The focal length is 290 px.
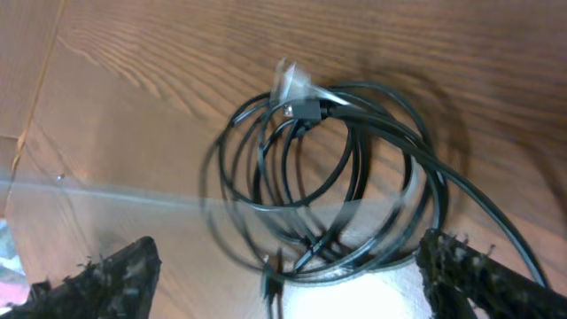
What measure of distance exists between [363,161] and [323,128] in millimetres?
42

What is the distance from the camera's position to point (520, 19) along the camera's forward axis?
0.530ft

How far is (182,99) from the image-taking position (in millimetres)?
338

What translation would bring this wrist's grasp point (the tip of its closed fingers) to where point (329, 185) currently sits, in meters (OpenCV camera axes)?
(0.035, -0.015, 0.113)

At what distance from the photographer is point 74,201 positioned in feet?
1.559

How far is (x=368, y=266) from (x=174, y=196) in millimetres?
223

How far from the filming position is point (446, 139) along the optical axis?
175 millimetres

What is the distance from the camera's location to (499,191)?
0.514 feet

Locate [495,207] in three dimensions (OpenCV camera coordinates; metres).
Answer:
(0.115, 0.027, 0.152)

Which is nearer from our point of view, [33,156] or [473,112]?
[473,112]

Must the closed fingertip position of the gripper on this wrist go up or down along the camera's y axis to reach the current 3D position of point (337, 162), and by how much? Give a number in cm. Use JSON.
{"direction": "up", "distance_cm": 3.1}

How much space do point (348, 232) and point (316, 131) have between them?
0.080 metres

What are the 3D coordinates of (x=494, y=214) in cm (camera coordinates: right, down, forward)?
(11.4, 3.0, 15.1)

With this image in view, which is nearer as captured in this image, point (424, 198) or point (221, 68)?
point (424, 198)

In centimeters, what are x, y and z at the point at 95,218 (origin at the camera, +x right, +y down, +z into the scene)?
(-27.7, 9.0, 42.5)

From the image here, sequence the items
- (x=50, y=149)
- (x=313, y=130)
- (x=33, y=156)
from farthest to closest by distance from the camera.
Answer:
(x=33, y=156) → (x=50, y=149) → (x=313, y=130)

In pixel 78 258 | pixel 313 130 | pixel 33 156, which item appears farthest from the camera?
pixel 33 156

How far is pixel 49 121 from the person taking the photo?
60.3cm

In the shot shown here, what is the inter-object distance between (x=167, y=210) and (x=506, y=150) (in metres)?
0.310

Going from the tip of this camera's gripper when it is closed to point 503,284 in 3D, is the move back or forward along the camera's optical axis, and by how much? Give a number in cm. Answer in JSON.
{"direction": "back", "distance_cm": 3.6}

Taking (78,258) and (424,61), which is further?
(78,258)

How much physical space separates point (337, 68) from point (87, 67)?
0.503 meters

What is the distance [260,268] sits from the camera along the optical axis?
24.2 centimetres

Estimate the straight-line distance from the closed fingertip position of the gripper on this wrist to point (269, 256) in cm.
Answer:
15.1

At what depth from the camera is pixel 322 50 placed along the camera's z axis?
9.25 inches

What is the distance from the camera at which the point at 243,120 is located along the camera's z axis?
27.5 centimetres

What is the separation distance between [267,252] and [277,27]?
0.665 ft
